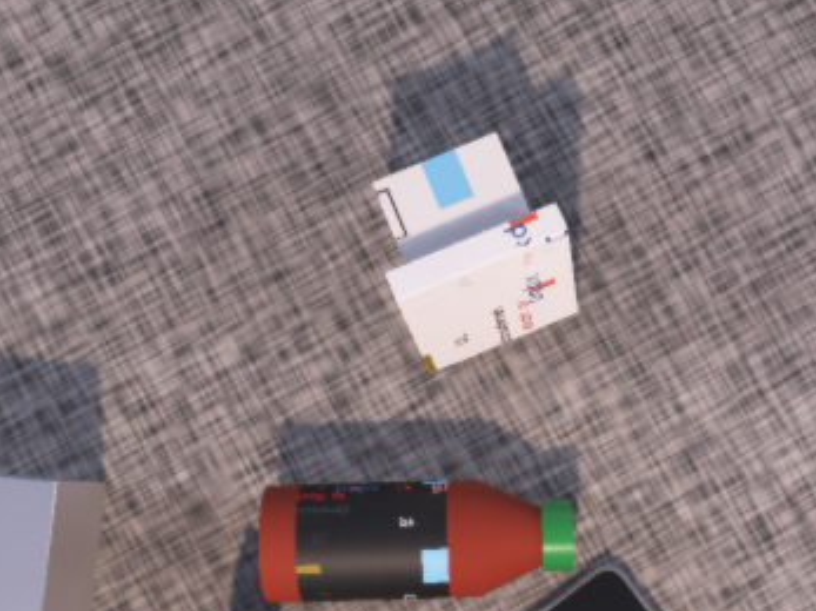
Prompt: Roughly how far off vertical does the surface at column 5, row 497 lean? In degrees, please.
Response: 90

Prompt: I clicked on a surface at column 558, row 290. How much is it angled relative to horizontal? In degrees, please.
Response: 74

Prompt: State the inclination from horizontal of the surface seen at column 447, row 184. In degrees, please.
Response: 0

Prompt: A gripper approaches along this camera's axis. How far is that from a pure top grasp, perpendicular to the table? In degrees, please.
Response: 9

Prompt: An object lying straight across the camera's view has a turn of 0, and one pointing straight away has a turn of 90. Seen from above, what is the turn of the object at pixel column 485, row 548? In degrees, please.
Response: 1

